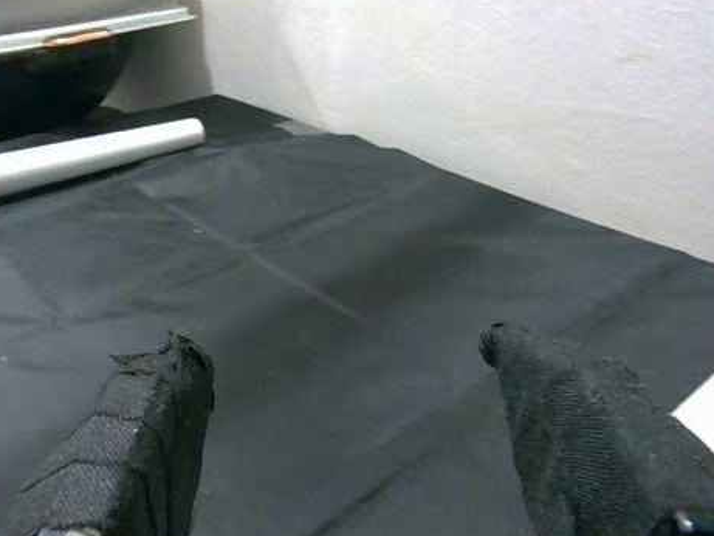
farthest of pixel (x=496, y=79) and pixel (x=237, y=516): pixel (x=496, y=79)
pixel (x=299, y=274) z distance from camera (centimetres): 39
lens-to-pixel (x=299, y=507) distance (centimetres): 24
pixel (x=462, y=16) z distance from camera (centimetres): 53
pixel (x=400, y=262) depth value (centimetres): 41
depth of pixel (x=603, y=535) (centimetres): 7
